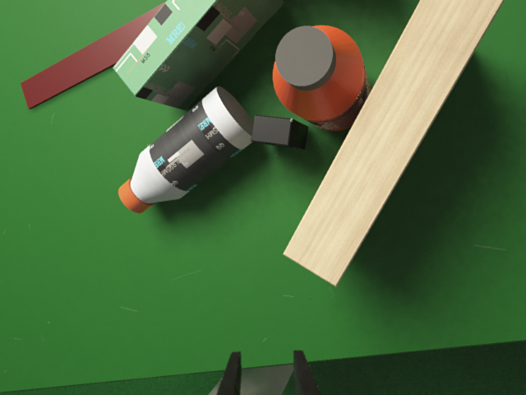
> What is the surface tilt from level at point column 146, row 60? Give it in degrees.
0
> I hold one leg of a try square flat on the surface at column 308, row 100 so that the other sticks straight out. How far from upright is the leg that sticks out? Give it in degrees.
59
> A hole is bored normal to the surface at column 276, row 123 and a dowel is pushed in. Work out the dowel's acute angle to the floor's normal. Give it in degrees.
0
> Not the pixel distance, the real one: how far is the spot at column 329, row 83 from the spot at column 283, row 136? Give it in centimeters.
6
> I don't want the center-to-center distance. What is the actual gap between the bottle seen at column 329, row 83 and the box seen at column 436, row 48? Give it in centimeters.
1
